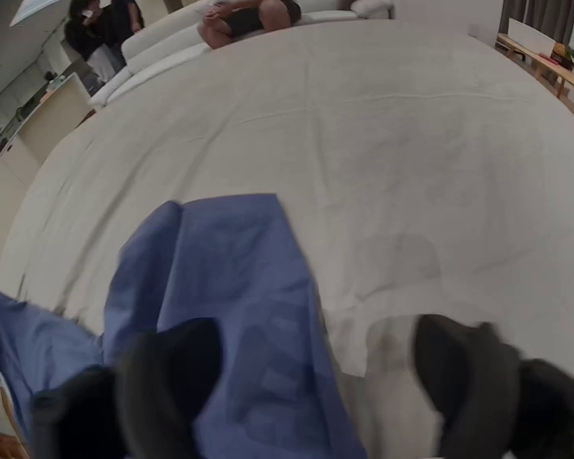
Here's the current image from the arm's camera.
Operator: Camera-to-pixel (351, 353) range, in centimeters? Tell me briefly.
Robot: That's 11.1 cm.
Operator: Is the sleeve at (222, 278) or is pixel (183, 146) the farther one from the camera? Tell me briefly.
Robot: The more distant is pixel (183, 146).
Operator: Tell me the distance from the viewpoint to pixel (132, 296). Give it in centimeters. Tell me briefly.
Robot: 14.9 cm, roughly.
